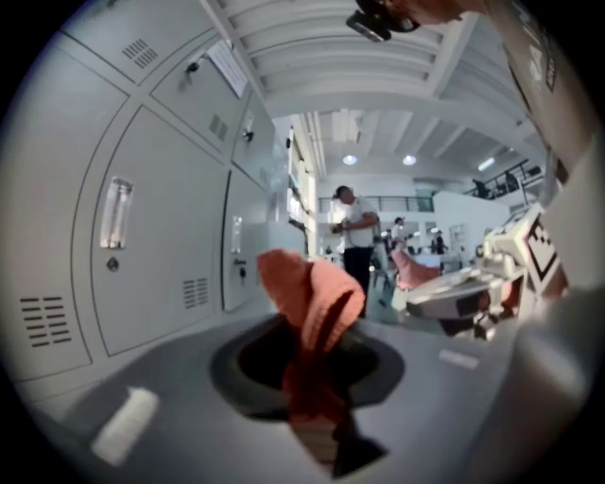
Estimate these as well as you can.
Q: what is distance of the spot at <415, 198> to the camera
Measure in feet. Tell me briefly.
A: 18.6 ft or so.
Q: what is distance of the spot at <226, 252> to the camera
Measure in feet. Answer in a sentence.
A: I'd say 1.2 ft.
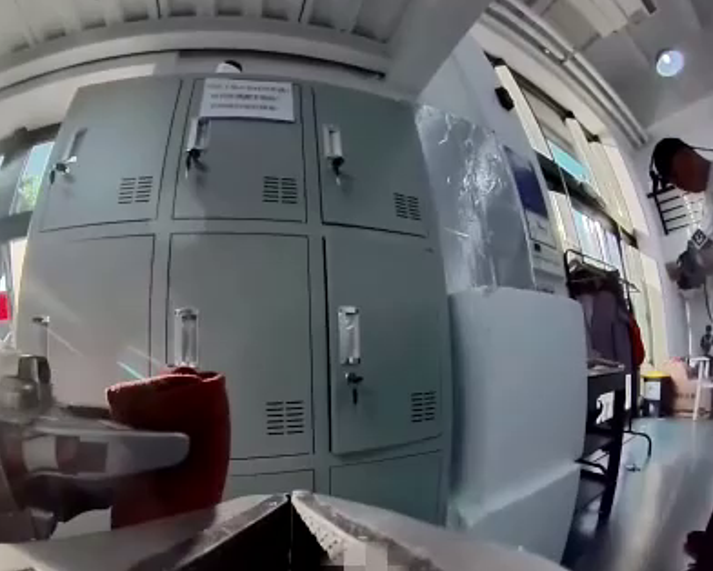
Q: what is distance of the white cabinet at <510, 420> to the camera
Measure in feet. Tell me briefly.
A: 1.9 ft or so.
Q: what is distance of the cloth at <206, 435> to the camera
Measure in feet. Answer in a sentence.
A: I'd say 0.5 ft.
